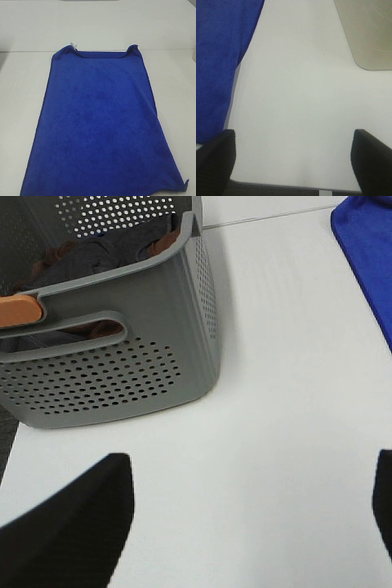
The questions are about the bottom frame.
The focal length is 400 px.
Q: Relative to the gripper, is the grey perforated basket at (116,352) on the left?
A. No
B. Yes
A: B.
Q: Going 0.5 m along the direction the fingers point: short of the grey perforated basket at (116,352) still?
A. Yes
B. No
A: B.
